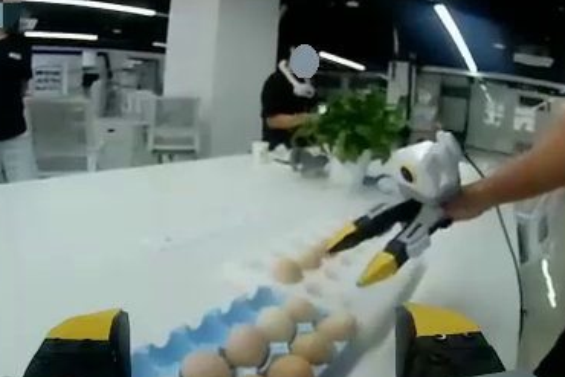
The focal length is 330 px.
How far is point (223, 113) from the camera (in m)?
3.721
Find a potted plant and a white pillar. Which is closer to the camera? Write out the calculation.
Potted plant: pixel (359, 130), depth ≈ 96.9 cm
White pillar: pixel (223, 20), depth ≈ 347.7 cm
Compare the depths: 96.9 < 347.7
Answer: potted plant
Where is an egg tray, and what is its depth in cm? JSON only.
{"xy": [151, 360], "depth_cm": 25.5}
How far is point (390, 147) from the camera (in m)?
1.025
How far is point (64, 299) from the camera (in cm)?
35.1
